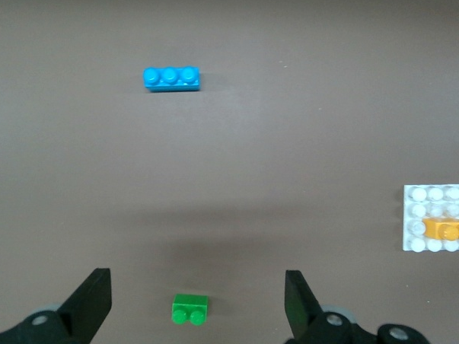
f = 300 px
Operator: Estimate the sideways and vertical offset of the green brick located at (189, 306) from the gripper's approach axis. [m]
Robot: left 0.042 meters; down 0.226 meters
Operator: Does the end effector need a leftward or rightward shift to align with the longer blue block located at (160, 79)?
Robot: left
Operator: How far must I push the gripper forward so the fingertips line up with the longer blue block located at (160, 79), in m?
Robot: approx. 0.355 meters
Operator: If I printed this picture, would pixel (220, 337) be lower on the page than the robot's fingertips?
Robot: yes
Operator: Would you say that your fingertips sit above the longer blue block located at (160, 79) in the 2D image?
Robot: no
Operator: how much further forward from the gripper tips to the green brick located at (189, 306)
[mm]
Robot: approx. 349 millimeters
